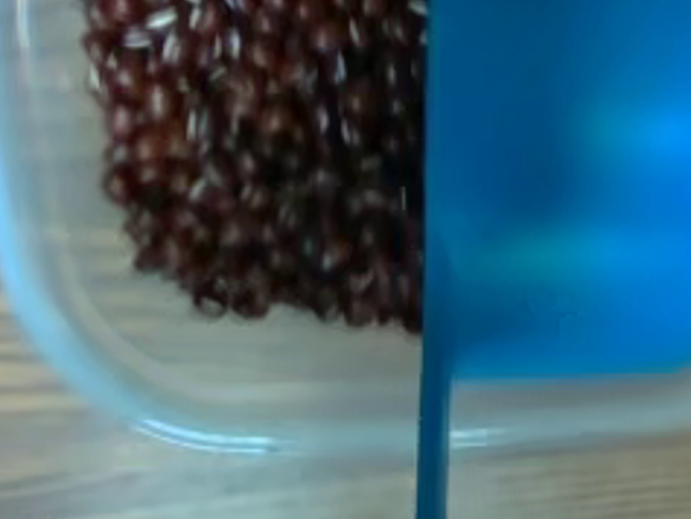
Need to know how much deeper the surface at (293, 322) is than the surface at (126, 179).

6.4cm.

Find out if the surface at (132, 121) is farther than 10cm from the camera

Yes.

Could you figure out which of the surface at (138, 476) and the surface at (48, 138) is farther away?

The surface at (138, 476).

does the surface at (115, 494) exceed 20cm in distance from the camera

Yes.

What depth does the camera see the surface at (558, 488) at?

27.2cm.

